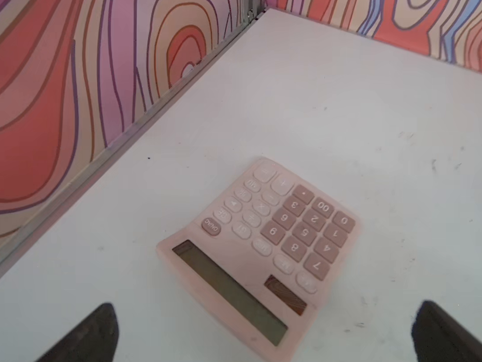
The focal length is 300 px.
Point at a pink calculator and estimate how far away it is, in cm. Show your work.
Position in the image: (256, 258)
Opposite edges: (209, 205), (326, 300)
Size in pixels = sqrt((326 - 209)**2 + (300 - 205)**2) = 151 px
Real size ~ 11.9 cm
Distance from the camera = focal length * real size / size in pixels = 300 * 11.9 / 151 = 23.6 cm
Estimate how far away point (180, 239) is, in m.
0.234
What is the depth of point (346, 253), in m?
0.251
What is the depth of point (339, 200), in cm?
30.2
